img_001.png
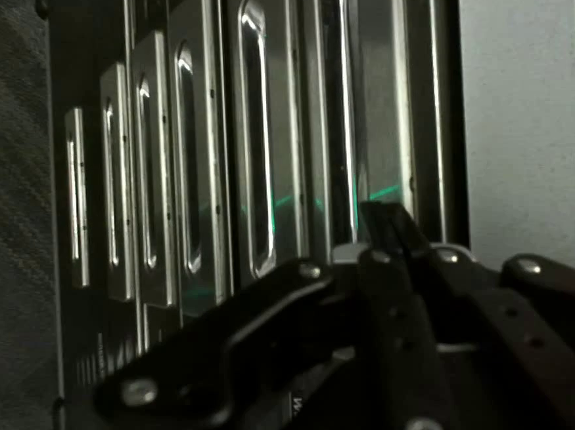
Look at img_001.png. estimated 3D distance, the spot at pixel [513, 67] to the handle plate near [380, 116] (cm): 4.4
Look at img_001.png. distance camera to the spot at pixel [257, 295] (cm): 10.7
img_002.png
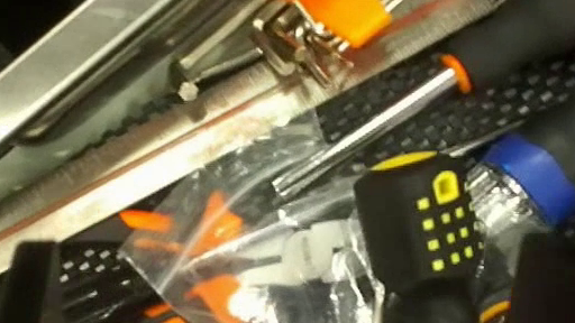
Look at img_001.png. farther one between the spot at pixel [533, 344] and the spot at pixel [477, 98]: spot at pixel [477, 98]
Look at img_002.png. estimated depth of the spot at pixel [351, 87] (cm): 31.6
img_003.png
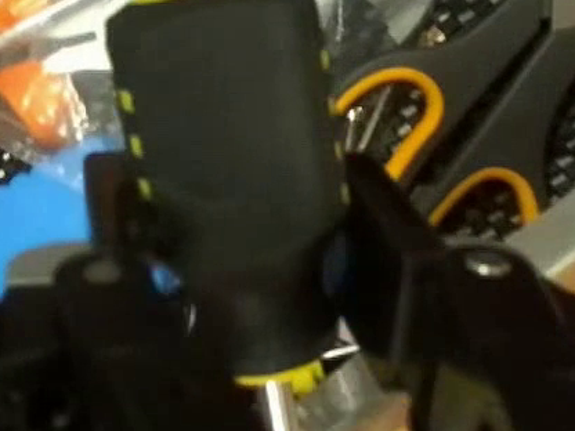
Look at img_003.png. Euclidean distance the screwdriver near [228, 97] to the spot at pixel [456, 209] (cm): 15.0
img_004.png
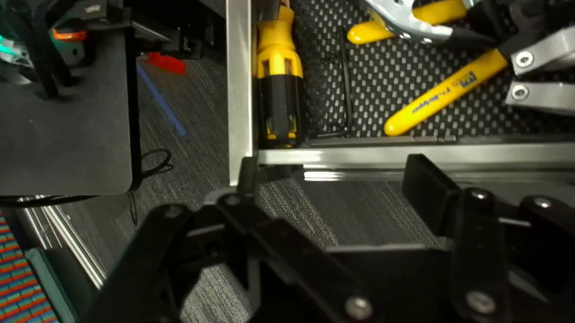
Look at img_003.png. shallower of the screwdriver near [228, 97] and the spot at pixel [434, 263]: spot at pixel [434, 263]
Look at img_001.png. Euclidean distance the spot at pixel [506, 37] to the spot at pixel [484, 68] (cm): 1.1
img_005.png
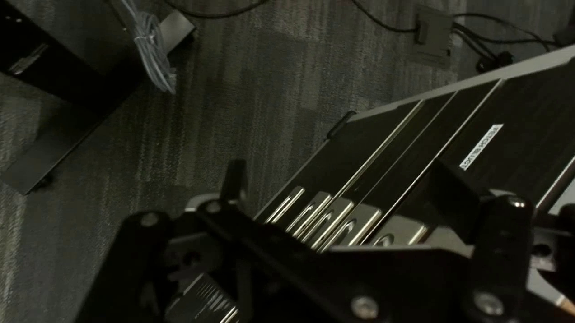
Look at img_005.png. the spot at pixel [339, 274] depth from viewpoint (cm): 7.3
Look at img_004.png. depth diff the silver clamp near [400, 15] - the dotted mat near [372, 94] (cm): -4.3
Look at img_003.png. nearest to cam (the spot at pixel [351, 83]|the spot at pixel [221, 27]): spot at pixel [221, 27]
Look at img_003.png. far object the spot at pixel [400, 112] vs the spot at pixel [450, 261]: spot at pixel [400, 112]
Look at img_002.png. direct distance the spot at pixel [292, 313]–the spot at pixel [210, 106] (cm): 8.3
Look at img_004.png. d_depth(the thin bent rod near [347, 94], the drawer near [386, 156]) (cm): 4.3
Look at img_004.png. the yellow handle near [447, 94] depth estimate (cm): 22.4
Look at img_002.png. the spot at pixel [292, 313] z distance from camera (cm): 27.5
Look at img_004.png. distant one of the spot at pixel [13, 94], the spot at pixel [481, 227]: spot at pixel [13, 94]
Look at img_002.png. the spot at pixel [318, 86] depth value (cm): 31.2
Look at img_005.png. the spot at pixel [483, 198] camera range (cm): 11.1
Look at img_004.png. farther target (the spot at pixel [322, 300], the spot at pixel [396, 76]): spot at pixel [396, 76]
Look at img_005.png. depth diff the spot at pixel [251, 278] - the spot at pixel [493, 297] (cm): 2.2
